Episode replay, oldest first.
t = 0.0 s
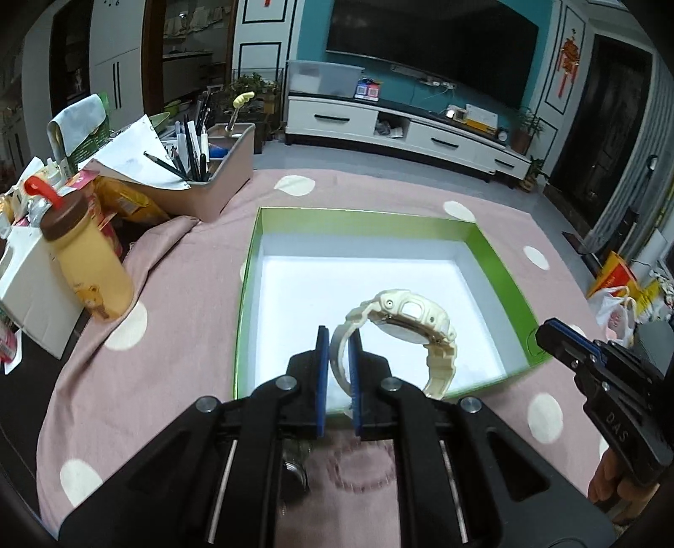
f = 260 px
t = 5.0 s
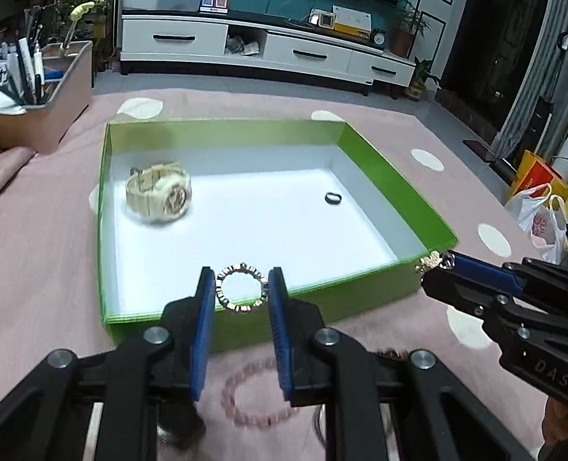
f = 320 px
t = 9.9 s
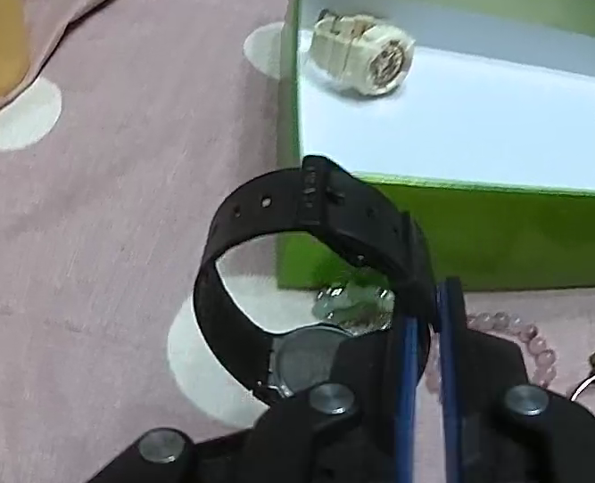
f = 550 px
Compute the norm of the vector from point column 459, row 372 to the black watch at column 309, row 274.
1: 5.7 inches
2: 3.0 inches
1
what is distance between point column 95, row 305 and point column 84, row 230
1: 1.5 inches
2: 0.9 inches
1
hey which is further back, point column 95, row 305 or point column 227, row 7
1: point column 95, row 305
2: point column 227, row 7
2
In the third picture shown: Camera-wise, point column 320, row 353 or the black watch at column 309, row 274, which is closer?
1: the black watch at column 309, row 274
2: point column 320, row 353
2
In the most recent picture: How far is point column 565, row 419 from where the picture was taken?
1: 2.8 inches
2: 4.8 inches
1
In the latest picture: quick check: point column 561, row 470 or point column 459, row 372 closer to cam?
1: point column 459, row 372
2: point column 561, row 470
2
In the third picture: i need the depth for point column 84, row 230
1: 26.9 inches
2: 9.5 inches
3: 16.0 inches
2
